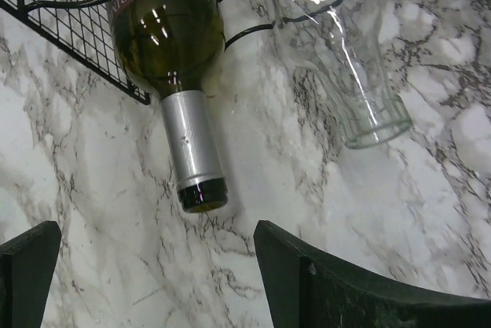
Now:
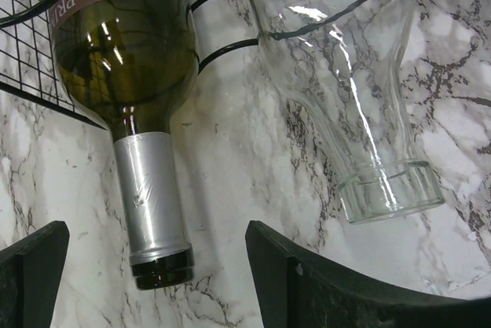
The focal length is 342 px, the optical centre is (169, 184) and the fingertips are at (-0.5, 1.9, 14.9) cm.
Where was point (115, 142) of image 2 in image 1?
[163, 100]
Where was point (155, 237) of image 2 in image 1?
[196, 167]
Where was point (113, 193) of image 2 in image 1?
[148, 156]
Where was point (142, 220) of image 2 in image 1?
[187, 155]
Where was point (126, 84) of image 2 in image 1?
[171, 55]
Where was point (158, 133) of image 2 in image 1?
[197, 91]
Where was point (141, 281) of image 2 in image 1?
[187, 200]
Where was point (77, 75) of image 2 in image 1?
[132, 49]
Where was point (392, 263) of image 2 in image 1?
[380, 192]
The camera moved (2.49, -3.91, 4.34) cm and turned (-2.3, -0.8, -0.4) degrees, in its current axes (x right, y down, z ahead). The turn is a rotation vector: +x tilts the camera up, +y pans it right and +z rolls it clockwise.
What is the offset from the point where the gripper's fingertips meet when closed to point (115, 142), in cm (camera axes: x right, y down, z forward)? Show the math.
In image 1: (163, 100)
Lens distortion: small
Corrected for the turn = (163, 100) rotated by (2.3, 0.8, 0.4) degrees = (168, 85)
Shift in y = 85 - 142 = -57 px
Pixels from centre = 85 - 184 = -99 px
Depth = (focal length * move down - pixels from centre * move ahead) / shift = (342 * (-3.91) - (-99) * 4.34) / (-57) = (-1337.22 - (-429.66)) / (-57) = -907.56 / (-57) = 15.9 cm
Right of the camera = (x - centre x) * depth / focal length = (115 - 169) * 15.9 / 342 = -2.5 cm
Down from the camera = (y - centre y) * depth / focal length = (142 - 184) * 15.9 / 342 = -2.0 cm
From the fingertips = (right, down, depth) - fingertips = (-2.5, -2.0, 15.9) - (-0.5, 1.9, 14.9) = (-2.0, -3.9, 1.0) cm
Would closing now pinch that exact spot? no
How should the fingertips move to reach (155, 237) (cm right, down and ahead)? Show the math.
In image 1: (196, 167)
Lens distortion: small
Corrected for the turn = (196, 167) rotated by (2.3, 0.8, 0.4) degrees = (201, 153)
Shift in y = 153 - 237 = -84 px
Pixels from centre = 153 - 184 = -31 px
Depth = (focal length * move down - pixels from centre * move ahead) / shift = (342 * (-3.91) - (-31) * 4.34) / (-84) = (-1337.22 - (-134.54)) / (-84) = -1202.68 / (-84) = 14.3 cm
Right of the camera = (x - centre x) * depth / focal length = (155 - 169) * 14.3 / 342 = -0.6 cm
Down from the camera = (y - centre y) * depth / focal length = (237 - 184) * 14.3 / 342 = 2.2 cm
From the fingertips = (right, down, depth) - fingertips = (-0.6, 2.2, 14.3) - (-0.5, 1.9, 14.9) = (-0.1, 0.3, -0.6) cm
Would closing now pinch that exact spot? yes
